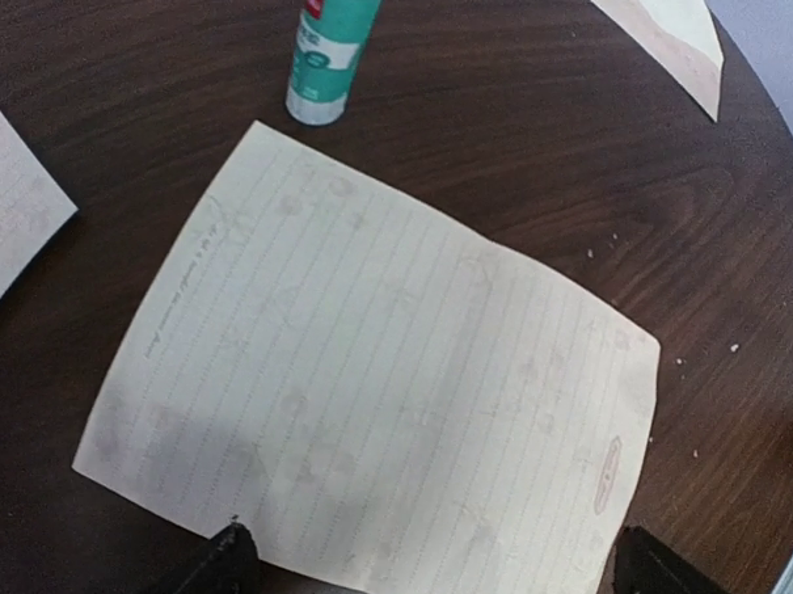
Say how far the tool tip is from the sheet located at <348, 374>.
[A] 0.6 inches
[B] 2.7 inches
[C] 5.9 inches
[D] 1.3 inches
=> [B] 2.7 inches
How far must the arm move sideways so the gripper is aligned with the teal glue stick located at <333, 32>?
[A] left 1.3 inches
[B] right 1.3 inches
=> [A] left 1.3 inches
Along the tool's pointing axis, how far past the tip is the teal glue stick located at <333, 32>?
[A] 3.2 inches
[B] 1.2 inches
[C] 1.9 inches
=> [A] 3.2 inches
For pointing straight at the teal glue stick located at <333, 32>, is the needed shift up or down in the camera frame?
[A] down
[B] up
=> [B] up
